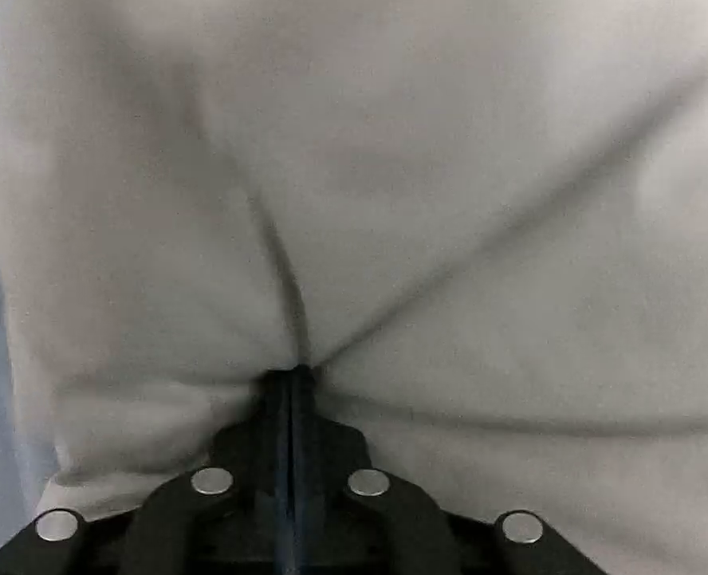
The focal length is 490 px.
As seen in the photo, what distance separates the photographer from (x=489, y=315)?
0.356 ft

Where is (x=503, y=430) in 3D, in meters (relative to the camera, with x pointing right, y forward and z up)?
(0.037, 0.114, -0.035)

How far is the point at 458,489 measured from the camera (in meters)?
0.109

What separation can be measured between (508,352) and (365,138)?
0.058 metres

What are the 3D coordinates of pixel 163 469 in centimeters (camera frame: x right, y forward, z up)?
(-3.8, 9.0, -3.7)

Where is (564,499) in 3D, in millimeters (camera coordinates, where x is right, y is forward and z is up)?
(54, 107, -52)

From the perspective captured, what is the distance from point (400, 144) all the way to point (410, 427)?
0.215 ft

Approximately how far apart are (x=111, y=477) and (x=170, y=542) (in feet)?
0.105

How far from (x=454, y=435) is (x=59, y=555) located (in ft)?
0.294

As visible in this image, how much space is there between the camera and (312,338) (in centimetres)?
10.9

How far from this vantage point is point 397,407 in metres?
0.116

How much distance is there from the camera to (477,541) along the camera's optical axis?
0.074 metres

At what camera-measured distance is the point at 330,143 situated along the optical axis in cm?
9.3

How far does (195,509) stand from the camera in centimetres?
7.0

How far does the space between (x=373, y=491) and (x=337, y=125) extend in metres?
0.068

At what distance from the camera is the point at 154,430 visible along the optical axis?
0.088 metres

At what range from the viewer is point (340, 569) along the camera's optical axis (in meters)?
0.069
